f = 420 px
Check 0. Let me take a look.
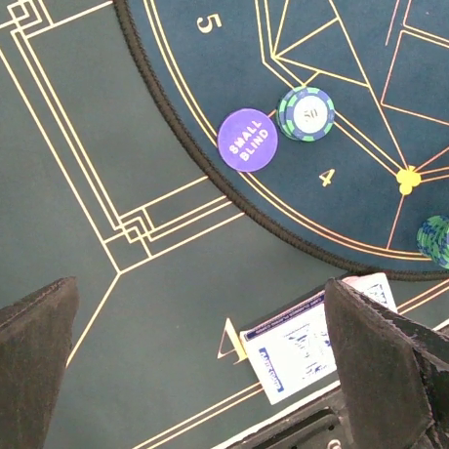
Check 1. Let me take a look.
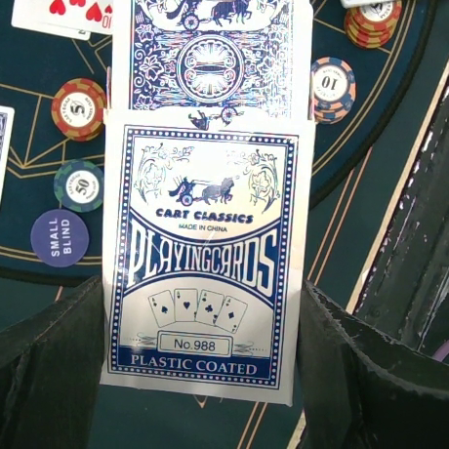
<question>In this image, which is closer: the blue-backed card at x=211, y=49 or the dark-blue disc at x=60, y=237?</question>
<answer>blue-backed card</answer>
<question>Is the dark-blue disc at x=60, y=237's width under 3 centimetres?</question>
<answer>No</answer>
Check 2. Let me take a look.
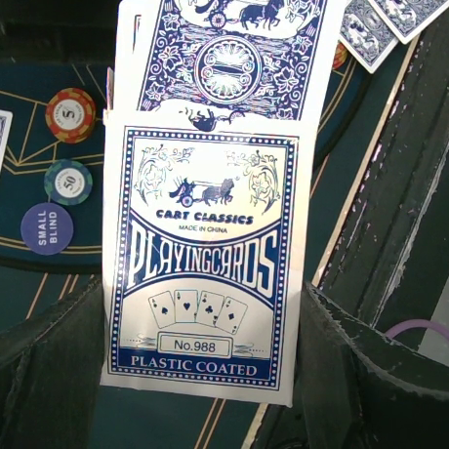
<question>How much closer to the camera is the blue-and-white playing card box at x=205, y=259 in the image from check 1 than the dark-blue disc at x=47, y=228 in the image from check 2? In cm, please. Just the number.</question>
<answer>25.0</answer>
